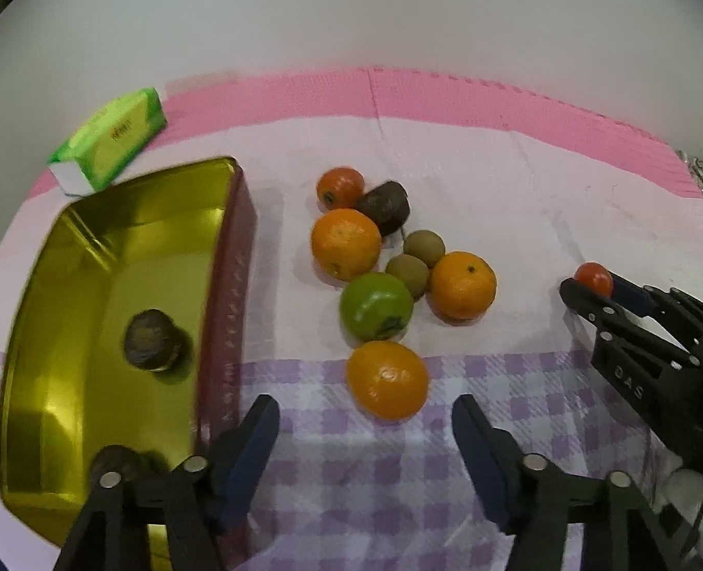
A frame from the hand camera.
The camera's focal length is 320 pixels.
Query: Give the 3D distance separating pixel (317,202) and pixel (390,424). Tell me briefly.
Result: Going straight from pixel (317,202) to pixel (390,424) covers 15.9 cm.
Query: What distance is there between pixel (432,322) and pixel (559,316)? Tell me briefly.
Result: Pixel (432,322) and pixel (559,316) are 9.1 cm apart.
Query: Identify the one closer to the camera: pixel (230,62) or pixel (187,415). Tell me briefly.
Result: From the camera's viewpoint, the closer of pixel (230,62) and pixel (187,415) is pixel (187,415).
Query: what depth is pixel (317,202) at
Tell me briefly.
Result: Relative to the camera, pixel (317,202) sits at a depth of 22.7 cm.
